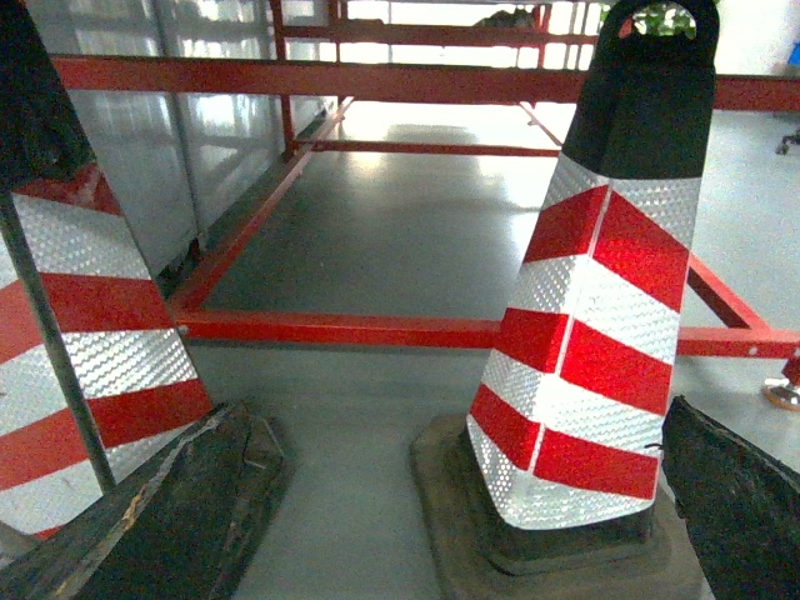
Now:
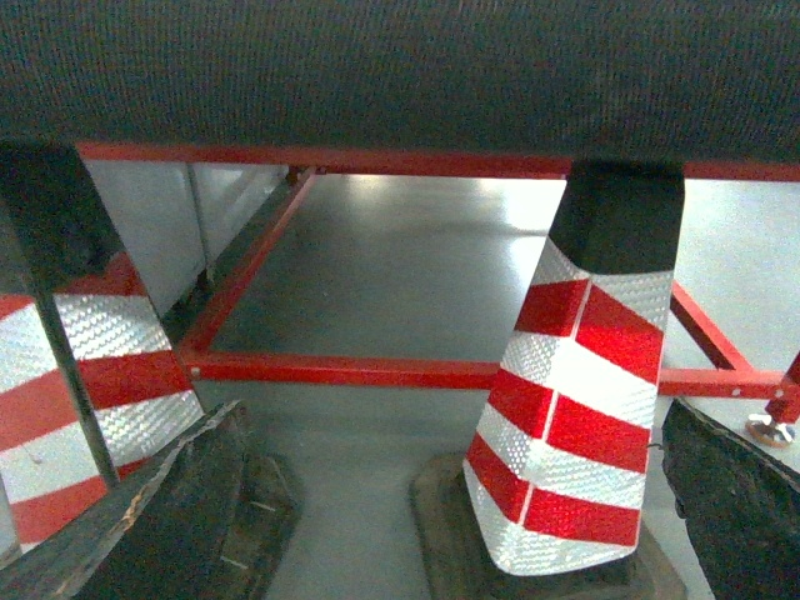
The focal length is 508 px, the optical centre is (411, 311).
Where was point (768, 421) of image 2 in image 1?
[785, 385]
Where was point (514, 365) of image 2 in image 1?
[523, 300]
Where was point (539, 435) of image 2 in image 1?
[551, 369]
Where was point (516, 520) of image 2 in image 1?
[526, 467]
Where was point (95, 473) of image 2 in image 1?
[63, 405]
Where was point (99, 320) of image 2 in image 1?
[66, 232]
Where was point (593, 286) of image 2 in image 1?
[612, 194]
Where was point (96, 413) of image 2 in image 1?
[63, 335]
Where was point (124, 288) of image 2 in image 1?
[96, 203]
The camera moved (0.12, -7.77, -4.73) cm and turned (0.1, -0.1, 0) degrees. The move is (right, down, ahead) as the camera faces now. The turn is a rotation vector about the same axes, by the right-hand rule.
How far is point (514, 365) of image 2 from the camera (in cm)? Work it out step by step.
In image 1: (523, 300)
Lens distortion: small
Without the rotation = (523, 300) rotated by (-0.1, 0.1, 0) degrees = (524, 301)
Shift in y = 301 − 365 = -64 px
Pixels from centre = 301 − 311 = -10 px
Depth = (focal length × move down − pixels from centre × move ahead) / shift = (508 × (-7.77) − (-10) × (-4.73)) / (-64) = (-3947.16 − 47.3) / (-64) = -3994.46 / (-64) = 62.4 cm
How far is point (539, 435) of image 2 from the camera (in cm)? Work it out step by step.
In image 1: (551, 369)
Lens distortion: small
Without the rotation = (551, 369) rotated by (-0.1, 0.1, 0) degrees = (552, 370)
Shift in y = 370 − 435 = -65 px
Pixels from centre = 370 − 311 = 59 px
Depth = (focal length × move down − pixels from centre × move ahead) / shift = (508 × (-7.77) − 59 × (-4.73)) / (-65) = (-3947.16 − (-279.07)) / (-65) = -3668.09 / (-65) = 56.4 cm
